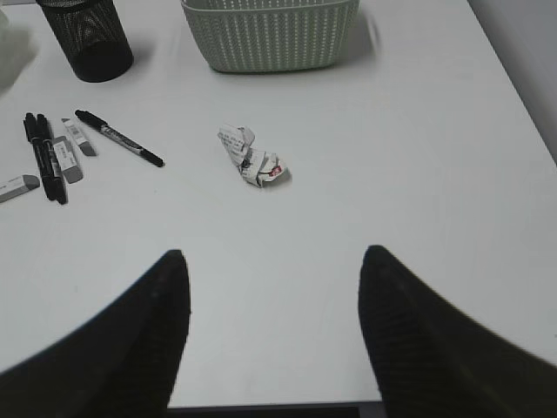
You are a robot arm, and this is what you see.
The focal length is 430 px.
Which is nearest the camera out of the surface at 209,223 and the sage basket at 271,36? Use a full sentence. Of the surface at 209,223 and the sage basket at 271,36, the lower depth value goes to the surface at 209,223.
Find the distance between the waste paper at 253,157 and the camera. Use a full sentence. The image puts the waste paper at 253,157 at a depth of 424 mm.
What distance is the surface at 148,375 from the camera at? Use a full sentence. The image puts the surface at 148,375 at a depth of 87 mm.
